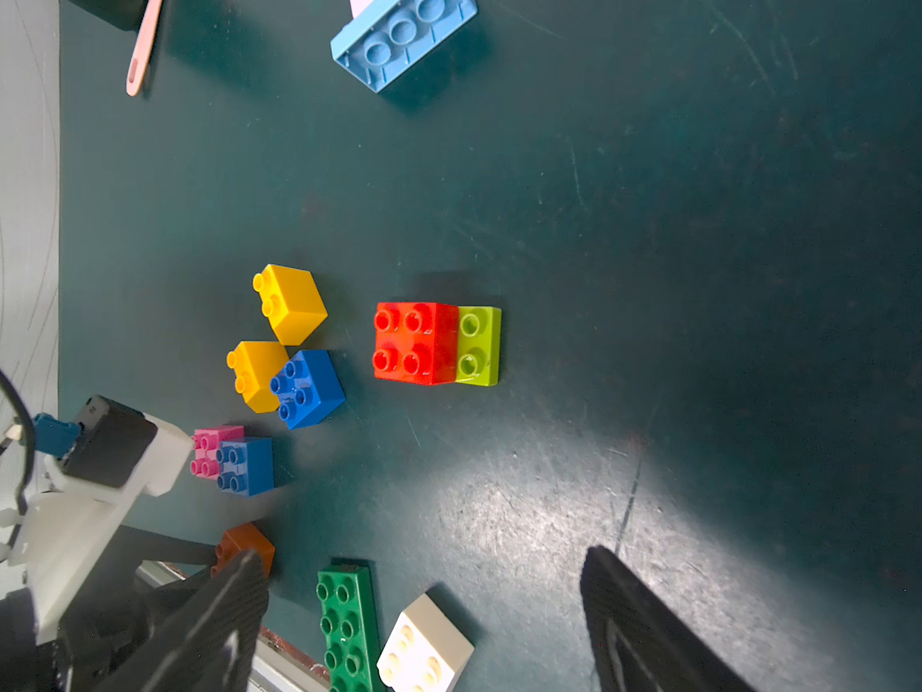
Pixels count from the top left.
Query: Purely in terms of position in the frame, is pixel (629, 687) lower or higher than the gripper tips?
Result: Lower
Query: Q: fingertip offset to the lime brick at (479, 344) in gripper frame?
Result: 1.1 in right / 0.5 in up / 3.7 in forward
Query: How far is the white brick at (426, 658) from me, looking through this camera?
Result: 6.9 in
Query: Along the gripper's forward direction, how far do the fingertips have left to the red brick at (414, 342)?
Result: 3.8 in
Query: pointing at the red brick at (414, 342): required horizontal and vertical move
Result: 0.0 in right / 0.5 in up
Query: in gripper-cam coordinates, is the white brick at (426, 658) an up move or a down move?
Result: Down
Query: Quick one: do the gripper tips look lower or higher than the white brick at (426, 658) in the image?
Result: Higher
